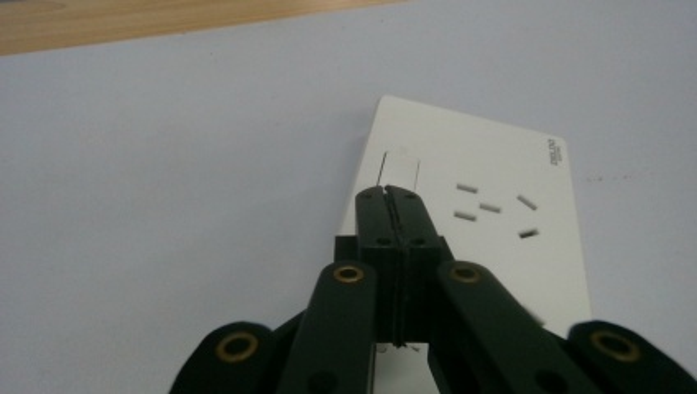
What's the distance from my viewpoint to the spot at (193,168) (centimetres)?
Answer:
Approximately 15.7 cm.
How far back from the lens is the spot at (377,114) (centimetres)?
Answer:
15.2 cm or so.
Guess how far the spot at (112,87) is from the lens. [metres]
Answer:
About 0.179 m.
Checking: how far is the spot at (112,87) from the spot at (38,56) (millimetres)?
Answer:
~48 mm
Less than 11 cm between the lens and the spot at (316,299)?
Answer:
Yes.
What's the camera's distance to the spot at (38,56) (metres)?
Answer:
It's 0.187 m away.
